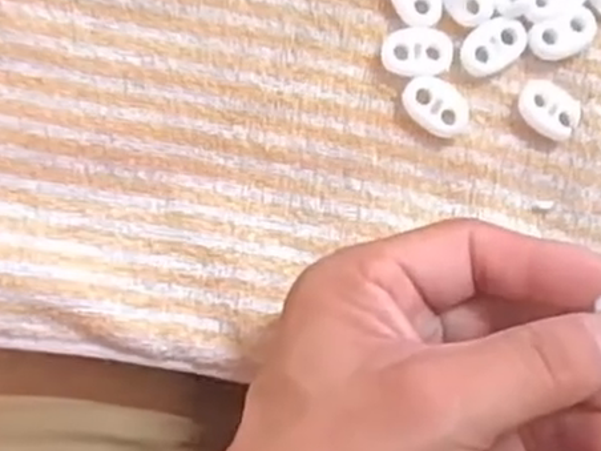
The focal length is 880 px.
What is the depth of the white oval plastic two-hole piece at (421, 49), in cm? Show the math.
Opposite edges: (380, 52), (453, 52)
Real span ≈ 2.3 cm
Span in the image = 453 − 380 = 73 px
Depth = focal length × real span / span in the image = 880 × 2.3 / 73 = 27.7 cm
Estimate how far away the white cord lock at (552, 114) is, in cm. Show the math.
Opposite edges: (520, 92), (576, 127)
Real span ≈ 2.2 cm
Span in the image = √((576 − 520)² + (127 − 92)²) = 66 px
Depth = focal length × real span / span in the image = 880 × 2.2 / 66 = 29.3 cm
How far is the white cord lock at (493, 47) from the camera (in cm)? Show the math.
Opposite edges: (462, 67), (523, 25)
Real span ≈ 2.4 cm
Span in the image = √((523 − 462)² + (67 − 25)²) = 74 px
Depth = focal length × real span / span in the image = 880 × 2.4 / 74 = 28.5 cm
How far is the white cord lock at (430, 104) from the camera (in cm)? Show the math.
Opposite edges: (402, 106), (469, 106)
Real span ≈ 2.1 cm
Span in the image = 469 − 402 = 67 px
Depth = focal length × real span / span in the image = 880 × 2.1 / 67 = 27.6 cm
